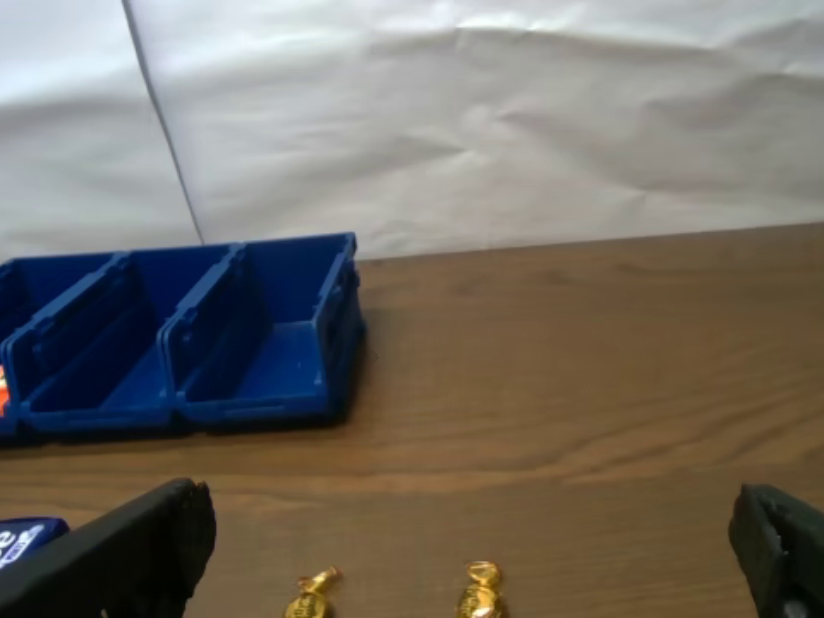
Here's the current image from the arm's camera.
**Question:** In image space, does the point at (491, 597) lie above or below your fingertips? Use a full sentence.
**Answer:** The point at (491, 597) appears below the fingertips in the image.

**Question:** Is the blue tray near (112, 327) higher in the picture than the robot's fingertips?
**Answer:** Yes.

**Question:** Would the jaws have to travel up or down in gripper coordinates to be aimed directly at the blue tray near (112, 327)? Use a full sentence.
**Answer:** In the tool frame, pointing straight at the blue tray near (112, 327) requires the gripper to move down.

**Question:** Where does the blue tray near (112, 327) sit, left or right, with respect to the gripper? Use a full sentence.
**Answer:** To grasp the blue tray near (112, 327), the jaws have to slide left.

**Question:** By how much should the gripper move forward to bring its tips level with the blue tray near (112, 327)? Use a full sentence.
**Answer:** The forward distance from the fingertips along the approach axis to the blue tray near (112, 327) is 29.8 centimetres.

